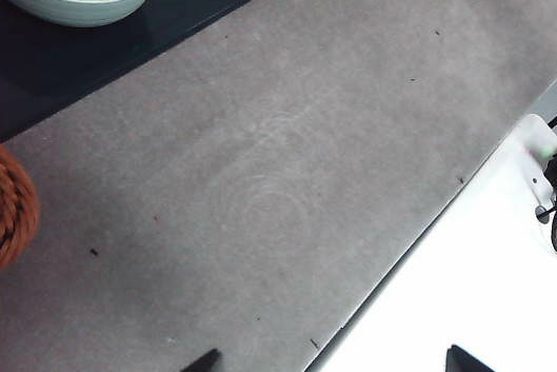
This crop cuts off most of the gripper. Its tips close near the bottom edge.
lateral offset of the dark tray at pixel 46,65 from the gripper fingers in centimetres? Roughly is fine.
19 cm left.

how far is the hand from the wicker basket at pixel 16,211 at the finger tips
Report lengths in centimetres. Roughly is fine.
20 cm.

For a straight-on approach to the bowl at pixel 67,11, what lateral and vertical repositioning does the gripper need first in centimetres? Roughly is fine.
17 cm left, 10 cm up.

The bowl at pixel 67,11: still ahead of the fingertips after they advance 14 cm in the direction they face?
Yes.

Based on the wrist camera, what up or down move of the end effector aligns it with the dark tray at pixel 46,65 in centimetres? Roughly is fine.
7 cm up.

How far ahead of your fingertips is the dark tray at pixel 46,65, counting only the way the gripper faces in centimetres? Roughly is fine.
23 cm.

